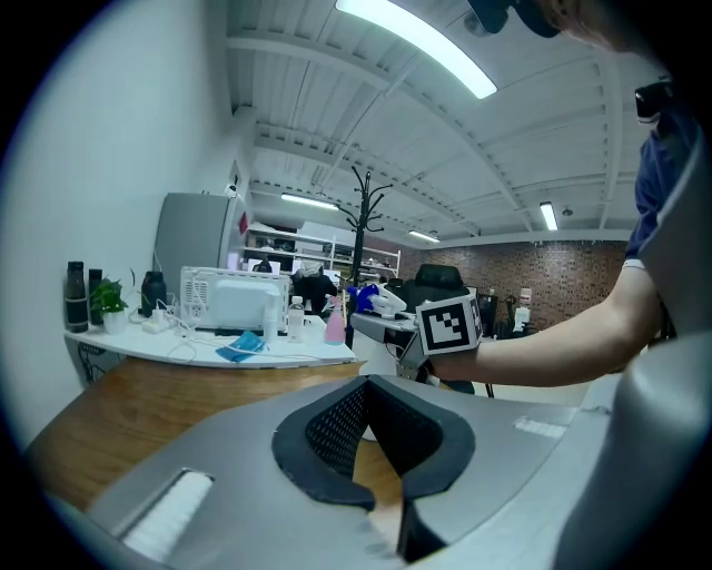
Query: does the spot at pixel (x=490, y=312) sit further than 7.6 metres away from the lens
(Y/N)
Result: N
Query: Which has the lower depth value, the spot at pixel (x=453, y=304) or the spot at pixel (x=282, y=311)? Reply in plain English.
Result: From the camera's viewpoint, the closer of the spot at pixel (x=453, y=304) and the spot at pixel (x=282, y=311) is the spot at pixel (x=453, y=304).
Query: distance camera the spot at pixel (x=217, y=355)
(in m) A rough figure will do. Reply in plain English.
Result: The distance between the lens and the spot at pixel (x=217, y=355) is 0.40 metres.
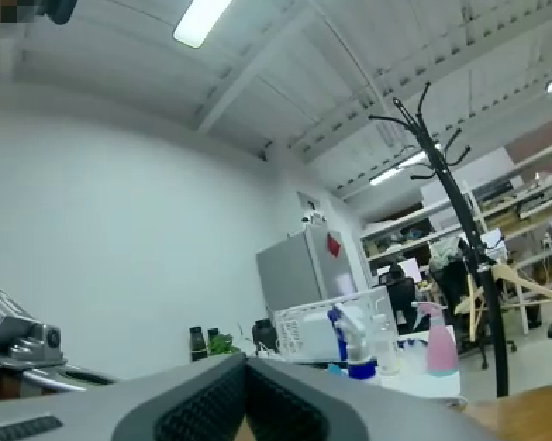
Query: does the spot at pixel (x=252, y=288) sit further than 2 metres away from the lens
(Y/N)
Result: N
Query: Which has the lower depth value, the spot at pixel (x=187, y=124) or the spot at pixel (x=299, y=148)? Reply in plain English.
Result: From the camera's viewpoint, the closer of the spot at pixel (x=187, y=124) and the spot at pixel (x=299, y=148) is the spot at pixel (x=187, y=124).
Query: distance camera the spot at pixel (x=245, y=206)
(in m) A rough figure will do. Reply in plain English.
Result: The distance between the lens and the spot at pixel (x=245, y=206) is 1.89 metres.
